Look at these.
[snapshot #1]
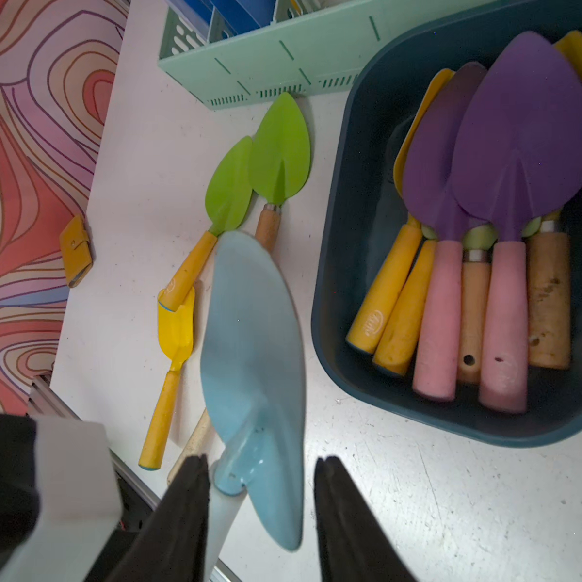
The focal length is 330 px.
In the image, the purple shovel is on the right.
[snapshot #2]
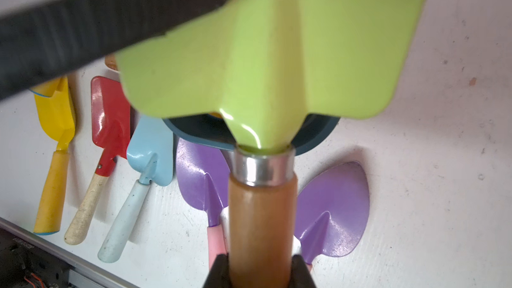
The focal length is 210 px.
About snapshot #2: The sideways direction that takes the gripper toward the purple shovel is right.
